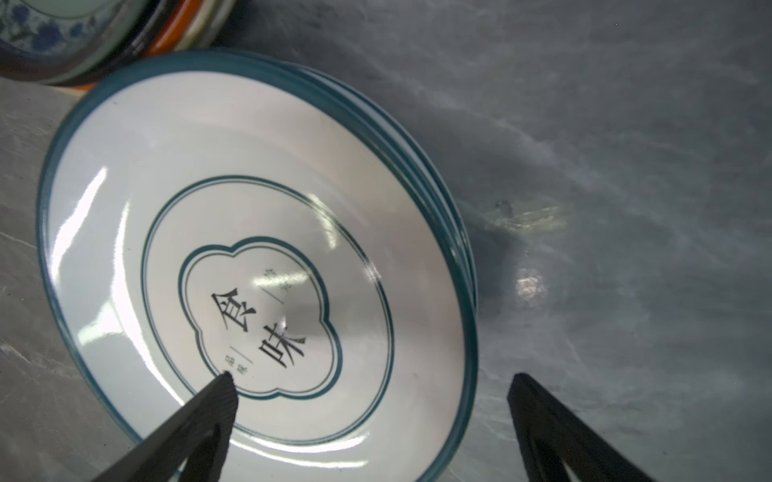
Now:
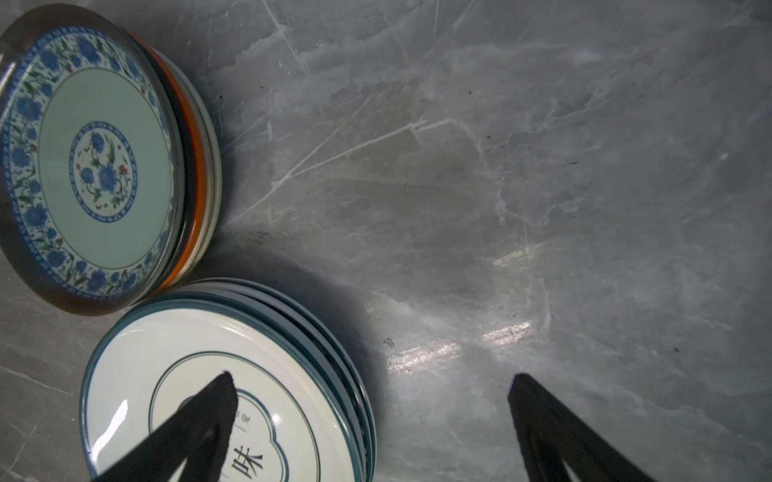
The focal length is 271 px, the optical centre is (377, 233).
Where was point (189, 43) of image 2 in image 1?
out of view
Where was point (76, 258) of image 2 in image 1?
[12, 2]
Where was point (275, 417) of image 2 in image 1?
[328, 289]
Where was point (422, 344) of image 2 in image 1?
[560, 213]
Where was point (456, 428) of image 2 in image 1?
[576, 338]
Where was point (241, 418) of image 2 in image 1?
[279, 285]
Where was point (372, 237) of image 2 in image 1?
[516, 18]
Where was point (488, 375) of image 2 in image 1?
[654, 268]
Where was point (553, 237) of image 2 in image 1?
out of view
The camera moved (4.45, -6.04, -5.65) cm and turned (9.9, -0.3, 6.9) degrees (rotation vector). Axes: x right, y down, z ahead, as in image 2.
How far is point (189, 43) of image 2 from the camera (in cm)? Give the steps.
In image 1: out of view, so can't triangulate
Depth by eye ≈ 16.8 cm
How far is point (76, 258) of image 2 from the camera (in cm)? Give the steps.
In image 1: (12, 2)
Lens distortion: small, but non-square pixels can throw off triangulation
Depth by eye ≈ 16.9 cm
